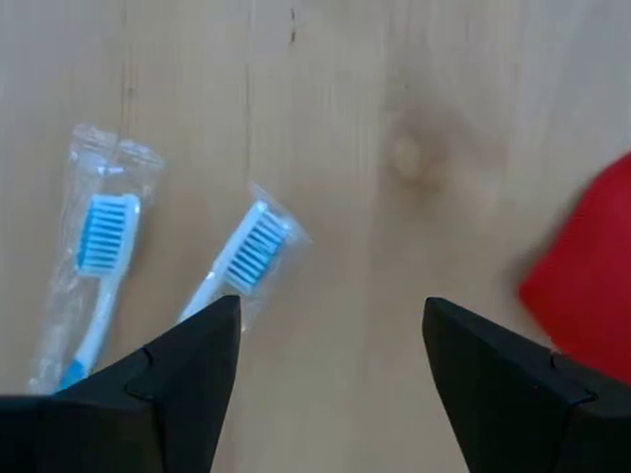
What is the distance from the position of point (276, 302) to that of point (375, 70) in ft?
0.30

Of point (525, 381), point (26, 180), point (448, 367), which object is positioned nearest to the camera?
point (525, 381)

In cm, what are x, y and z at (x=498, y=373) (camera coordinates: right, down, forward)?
(3.2, 2.4, 7.5)

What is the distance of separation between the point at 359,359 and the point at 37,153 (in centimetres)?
14.2

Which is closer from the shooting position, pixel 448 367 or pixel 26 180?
pixel 448 367

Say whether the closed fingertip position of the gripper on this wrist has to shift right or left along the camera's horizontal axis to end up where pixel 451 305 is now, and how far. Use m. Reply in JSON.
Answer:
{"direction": "right", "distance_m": 0.028}

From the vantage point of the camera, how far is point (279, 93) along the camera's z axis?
152 millimetres

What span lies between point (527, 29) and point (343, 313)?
0.397 feet

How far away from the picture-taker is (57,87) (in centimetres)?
14.8

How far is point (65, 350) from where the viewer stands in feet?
0.51

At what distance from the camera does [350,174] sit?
15.6 centimetres

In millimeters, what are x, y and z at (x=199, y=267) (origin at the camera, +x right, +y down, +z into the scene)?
(-43, 11, 156)

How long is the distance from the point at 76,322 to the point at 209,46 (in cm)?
11.3

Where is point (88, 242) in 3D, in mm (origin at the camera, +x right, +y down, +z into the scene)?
(-78, 2, 142)

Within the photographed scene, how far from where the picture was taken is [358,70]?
15.3 centimetres

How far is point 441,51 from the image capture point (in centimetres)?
15.4

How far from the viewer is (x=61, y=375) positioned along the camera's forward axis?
0.16 meters

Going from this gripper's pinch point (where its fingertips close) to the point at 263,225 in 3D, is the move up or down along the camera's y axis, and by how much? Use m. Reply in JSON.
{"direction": "up", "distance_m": 0.024}

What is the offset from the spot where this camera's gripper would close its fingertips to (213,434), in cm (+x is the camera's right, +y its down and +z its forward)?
(-2.4, 1.9, -2.7)

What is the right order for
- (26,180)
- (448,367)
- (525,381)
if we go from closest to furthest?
1. (525,381)
2. (448,367)
3. (26,180)

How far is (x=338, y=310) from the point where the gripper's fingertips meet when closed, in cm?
5.0

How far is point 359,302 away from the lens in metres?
0.16

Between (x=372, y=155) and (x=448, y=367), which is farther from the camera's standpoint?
(x=372, y=155)

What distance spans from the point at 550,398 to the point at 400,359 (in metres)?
0.10

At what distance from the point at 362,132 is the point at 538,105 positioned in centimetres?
6.4

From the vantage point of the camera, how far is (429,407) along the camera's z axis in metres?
0.16

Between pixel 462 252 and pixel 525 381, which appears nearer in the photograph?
pixel 525 381
